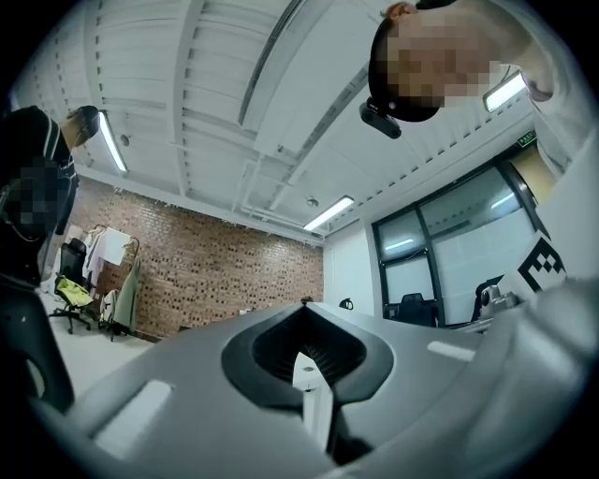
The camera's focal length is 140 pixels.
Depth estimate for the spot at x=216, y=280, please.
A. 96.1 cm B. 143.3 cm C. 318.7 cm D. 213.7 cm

D

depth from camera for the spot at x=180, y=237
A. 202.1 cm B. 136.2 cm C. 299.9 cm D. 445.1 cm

A

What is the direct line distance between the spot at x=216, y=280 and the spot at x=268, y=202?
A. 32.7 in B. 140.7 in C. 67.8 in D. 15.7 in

C

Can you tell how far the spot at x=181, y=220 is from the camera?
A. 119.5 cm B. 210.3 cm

B

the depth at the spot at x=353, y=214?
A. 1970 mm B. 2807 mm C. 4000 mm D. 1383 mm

B

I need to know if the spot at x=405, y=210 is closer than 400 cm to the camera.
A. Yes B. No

A

